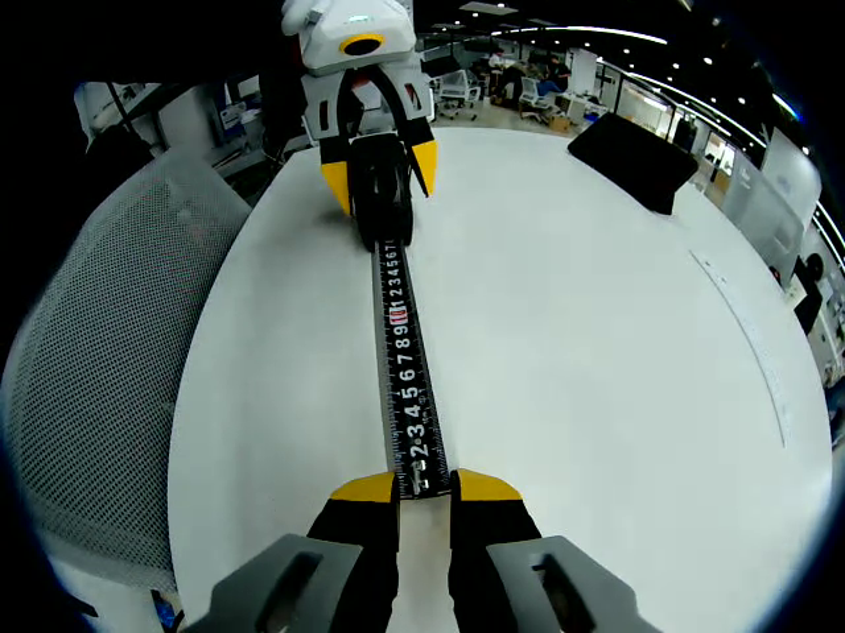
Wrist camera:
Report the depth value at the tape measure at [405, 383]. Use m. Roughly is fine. ~0.14 meters
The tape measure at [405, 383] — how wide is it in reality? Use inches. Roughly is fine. ~1 inch
